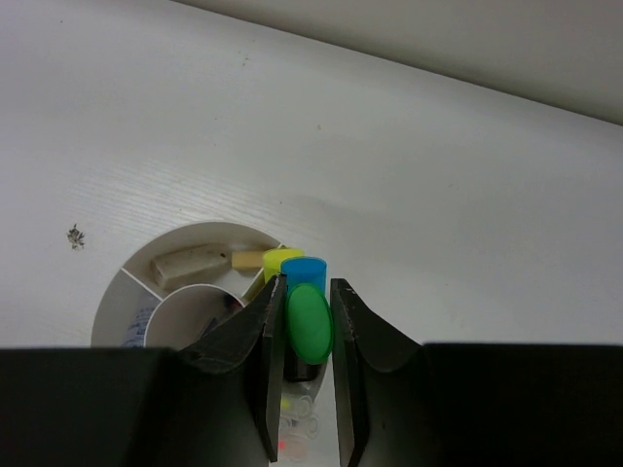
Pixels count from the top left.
Depth of the surface at (567, 97) from the viewer?
1: 18 cm
2: 9 cm
3: 36 cm
Answer: 3
So how far away from us is the green-capped highlighter at (310, 324) in this picture?
1: 12 cm
2: 20 cm
Answer: 1
whats closer to the camera the surface at (572, 234) or the white divided tub at (118, 293)
1: the white divided tub at (118, 293)
2: the surface at (572, 234)
Answer: 1
how much further is the surface at (274, 91) than the surface at (207, 307) from the cam
1: 29 cm
2: 13 cm
3: 63 cm
Answer: 2
The green-capped highlighter at (310, 324) to the surface at (572, 234), how far?
1: 19 cm
2: 93 cm
3: 55 cm
4: 33 cm
Answer: 4
What's the range from the camera to the surface at (66, 215)?
1: 34 cm
2: 17 cm
Answer: 1
depth from camera for the surface at (404, 117)
1: 74 cm
2: 37 cm
Answer: 2
How far from the camera would you say the surface at (286, 218) is?
1: 18 cm
2: 34 cm
Answer: 2
